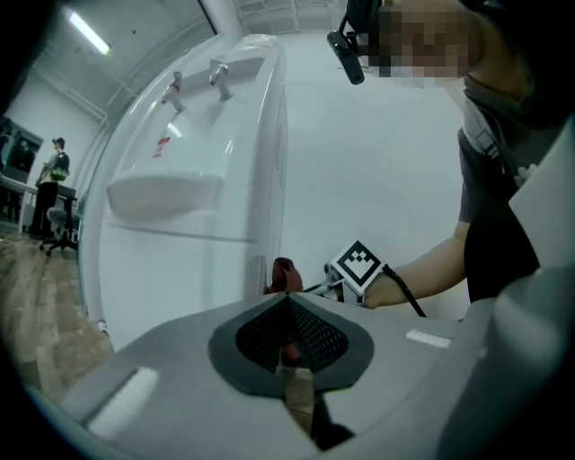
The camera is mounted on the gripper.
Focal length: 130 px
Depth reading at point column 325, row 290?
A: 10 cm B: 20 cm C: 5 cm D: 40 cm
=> B
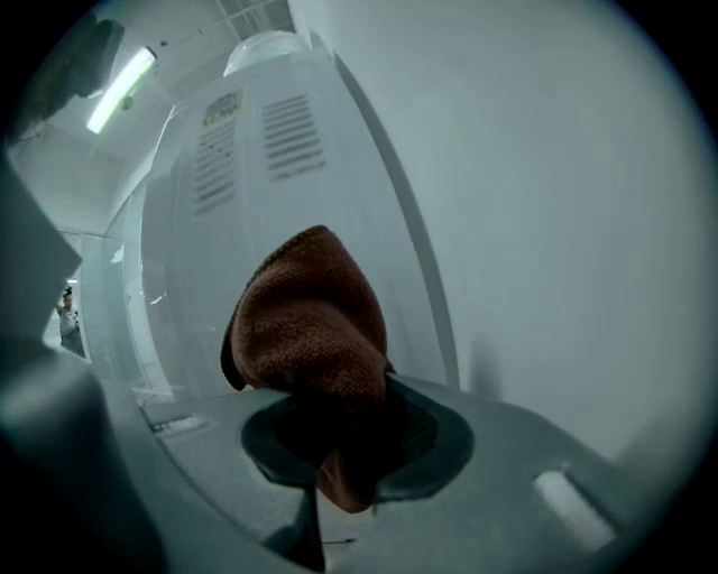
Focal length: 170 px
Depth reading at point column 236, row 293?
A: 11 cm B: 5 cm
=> A
